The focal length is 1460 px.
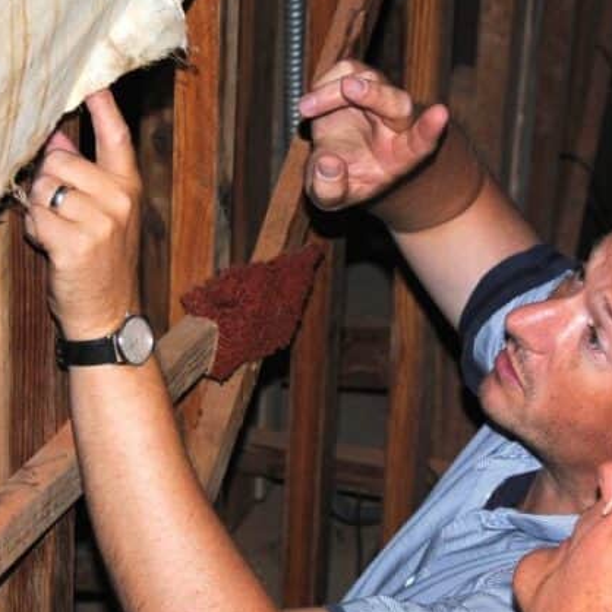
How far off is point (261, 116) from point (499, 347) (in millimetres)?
1513

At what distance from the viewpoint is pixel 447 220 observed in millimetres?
2516

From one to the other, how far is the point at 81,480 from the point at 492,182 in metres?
1.06

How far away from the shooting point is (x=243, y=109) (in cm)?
312

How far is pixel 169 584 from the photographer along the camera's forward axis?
1678 millimetres

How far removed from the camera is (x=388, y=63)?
4.44 m

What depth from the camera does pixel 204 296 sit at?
2164 millimetres

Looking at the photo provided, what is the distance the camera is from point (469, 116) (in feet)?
11.3

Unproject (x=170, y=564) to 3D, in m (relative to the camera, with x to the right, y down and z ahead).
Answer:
(-0.16, 0.30, 1.68)

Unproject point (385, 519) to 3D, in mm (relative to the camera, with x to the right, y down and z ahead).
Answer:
(176, 469, 3219)

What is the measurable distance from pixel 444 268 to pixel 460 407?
47.2 inches

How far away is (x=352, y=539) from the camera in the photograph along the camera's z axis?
4815 millimetres

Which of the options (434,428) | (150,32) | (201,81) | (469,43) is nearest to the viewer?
(150,32)

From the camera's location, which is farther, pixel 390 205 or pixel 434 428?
pixel 434 428

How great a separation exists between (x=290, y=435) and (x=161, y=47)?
1217mm

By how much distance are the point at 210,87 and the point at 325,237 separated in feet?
1.93

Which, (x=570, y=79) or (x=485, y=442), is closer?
(x=485, y=442)

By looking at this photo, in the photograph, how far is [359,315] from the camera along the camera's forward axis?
14.5 ft

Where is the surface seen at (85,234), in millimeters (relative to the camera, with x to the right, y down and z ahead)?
(-244, -79, 1607)

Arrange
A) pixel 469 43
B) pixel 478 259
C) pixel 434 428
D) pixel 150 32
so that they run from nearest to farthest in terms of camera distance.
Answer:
1. pixel 150 32
2. pixel 478 259
3. pixel 434 428
4. pixel 469 43

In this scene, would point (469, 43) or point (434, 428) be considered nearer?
point (434, 428)

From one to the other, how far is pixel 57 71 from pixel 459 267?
3.52ft

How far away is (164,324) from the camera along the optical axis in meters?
2.96
